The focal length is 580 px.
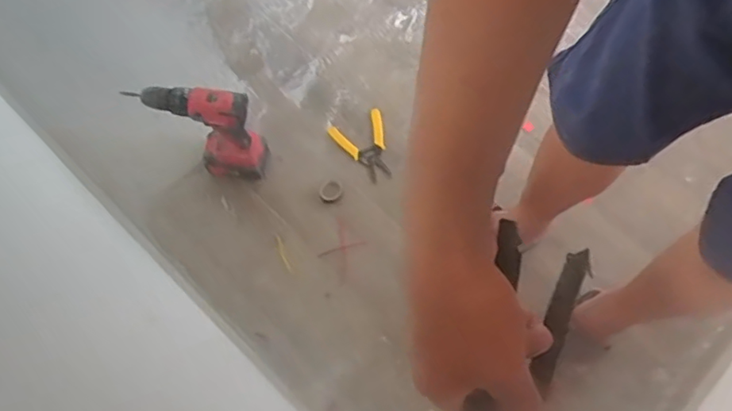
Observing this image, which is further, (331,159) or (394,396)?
(331,159)

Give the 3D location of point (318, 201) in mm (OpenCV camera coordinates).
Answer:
(-93, -9, 1144)

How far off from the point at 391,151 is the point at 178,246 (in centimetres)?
44.5

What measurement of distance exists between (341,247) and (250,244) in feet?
0.566

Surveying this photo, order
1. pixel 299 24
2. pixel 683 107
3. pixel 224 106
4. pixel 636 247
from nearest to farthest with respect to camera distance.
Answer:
1. pixel 683 107
2. pixel 224 106
3. pixel 636 247
4. pixel 299 24

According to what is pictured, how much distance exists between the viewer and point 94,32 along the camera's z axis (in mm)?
1367

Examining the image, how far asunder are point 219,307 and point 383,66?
1.897 ft

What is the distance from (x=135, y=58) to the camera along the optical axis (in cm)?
131.4

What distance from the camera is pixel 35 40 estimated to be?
4.413 feet

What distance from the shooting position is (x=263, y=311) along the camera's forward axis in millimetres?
1056

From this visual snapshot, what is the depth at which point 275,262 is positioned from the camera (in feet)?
3.561

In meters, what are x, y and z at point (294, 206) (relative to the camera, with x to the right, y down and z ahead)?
(-0.140, 0.002, 1.138)

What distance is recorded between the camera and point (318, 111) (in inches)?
47.67

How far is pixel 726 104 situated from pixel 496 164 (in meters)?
0.408

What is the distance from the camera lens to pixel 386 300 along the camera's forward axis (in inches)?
42.41

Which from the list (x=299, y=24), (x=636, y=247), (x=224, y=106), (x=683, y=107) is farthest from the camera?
(x=299, y=24)

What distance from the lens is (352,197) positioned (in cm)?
113.4

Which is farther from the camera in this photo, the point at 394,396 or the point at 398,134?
the point at 398,134

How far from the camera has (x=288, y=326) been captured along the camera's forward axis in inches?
41.26

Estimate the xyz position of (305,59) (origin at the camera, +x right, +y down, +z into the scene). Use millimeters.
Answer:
(-129, -312, 1243)

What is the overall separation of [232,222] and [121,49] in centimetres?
50.8

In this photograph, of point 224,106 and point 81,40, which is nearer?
point 224,106

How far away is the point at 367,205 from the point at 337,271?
141mm
